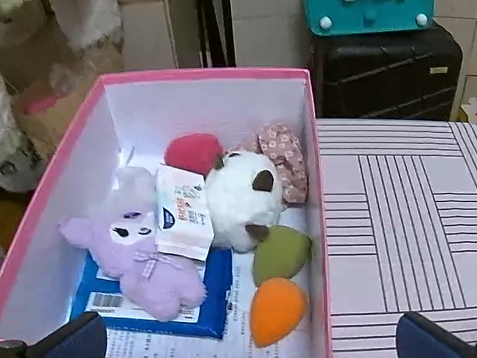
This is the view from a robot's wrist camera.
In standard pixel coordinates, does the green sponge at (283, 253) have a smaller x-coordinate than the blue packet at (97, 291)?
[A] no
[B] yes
A
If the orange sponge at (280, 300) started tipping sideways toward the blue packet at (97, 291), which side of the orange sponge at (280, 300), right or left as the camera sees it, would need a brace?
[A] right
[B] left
B
